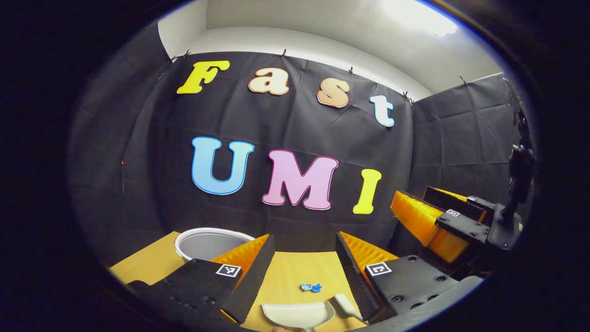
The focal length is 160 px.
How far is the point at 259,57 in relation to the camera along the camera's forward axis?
2.694 ft

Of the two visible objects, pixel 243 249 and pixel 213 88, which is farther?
pixel 213 88

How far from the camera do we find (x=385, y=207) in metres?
0.90

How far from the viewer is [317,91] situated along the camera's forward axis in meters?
0.84

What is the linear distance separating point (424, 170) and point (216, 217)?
1.38 metres

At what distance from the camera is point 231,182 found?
0.72 metres

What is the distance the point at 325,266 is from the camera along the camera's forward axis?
2.006 ft

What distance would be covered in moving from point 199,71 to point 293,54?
0.68 meters

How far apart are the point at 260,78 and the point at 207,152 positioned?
57.8 cm

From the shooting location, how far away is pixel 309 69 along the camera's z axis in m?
0.85

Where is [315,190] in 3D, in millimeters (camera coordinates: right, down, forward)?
(109, 147, 804)

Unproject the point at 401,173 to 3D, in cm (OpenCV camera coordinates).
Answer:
(74.7, 5.4, 93.0)

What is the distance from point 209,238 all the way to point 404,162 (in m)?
1.22

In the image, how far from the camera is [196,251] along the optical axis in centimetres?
30.0

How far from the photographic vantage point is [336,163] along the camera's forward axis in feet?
2.74

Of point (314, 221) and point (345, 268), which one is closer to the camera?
point (345, 268)

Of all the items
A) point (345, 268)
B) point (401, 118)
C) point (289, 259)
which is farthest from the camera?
point (401, 118)

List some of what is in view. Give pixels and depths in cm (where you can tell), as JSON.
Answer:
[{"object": "white broom handle", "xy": [345, 305]}, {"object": "wooden desktop", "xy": [292, 277], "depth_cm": 50.1}, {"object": "white garbage bin", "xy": [206, 243], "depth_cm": 34.3}, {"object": "white dustpan", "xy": [297, 315]}]
